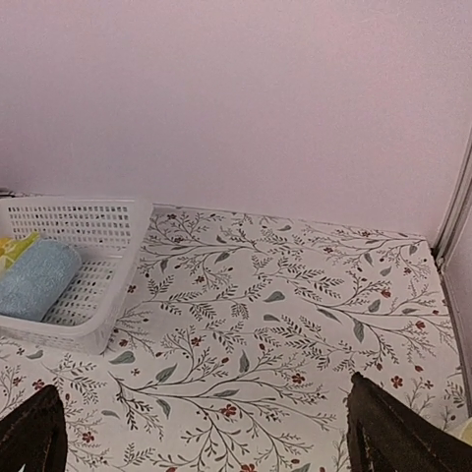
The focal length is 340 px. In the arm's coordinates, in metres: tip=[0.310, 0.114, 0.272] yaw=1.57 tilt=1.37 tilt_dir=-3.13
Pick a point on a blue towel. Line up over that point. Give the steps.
Blue towel: pixel (33, 284)
Where the gripper would land: below the image
Error right in the image ~ -0.252 m
Error up in the image ~ 0.260 m
Image right, in the arm's axes = (cos(yaw), sin(yaw)) = (cos(1.57), sin(1.57)) = (0.001, 1.000)
Image up, in the arm's axes = (-sin(yaw), cos(yaw)) = (-1.000, 0.001)
Move = error right * image right + error up * image up = -0.252 * (0.001, 1.000) + 0.260 * (-1.000, 0.001) = (-0.260, -0.252) m
New position = tip + move = (0.310, 0.114) + (-0.260, -0.252) = (0.050, -0.138) m
Distance to move = sqrt((-0.260)**2 + (-0.252)**2) = 0.362 m
Lined up already (within 0.02 m)? 0.362 >= 0.02, so no
